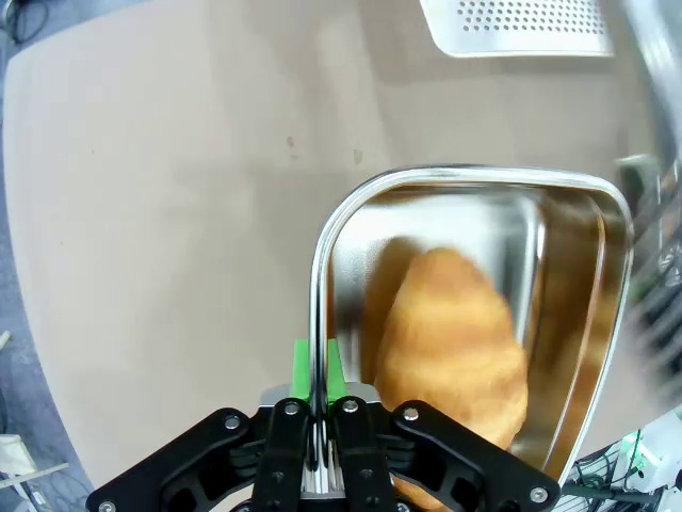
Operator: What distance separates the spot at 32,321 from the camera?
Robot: Roughly 0.328 m.
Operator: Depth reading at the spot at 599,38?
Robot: That's 0.310 m.
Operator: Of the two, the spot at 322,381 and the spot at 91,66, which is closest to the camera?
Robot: Pretty sure it's the spot at 322,381.
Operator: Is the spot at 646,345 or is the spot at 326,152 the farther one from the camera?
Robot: The more distant is the spot at 646,345.
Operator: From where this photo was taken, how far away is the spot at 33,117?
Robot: 0.293 m, roughly.
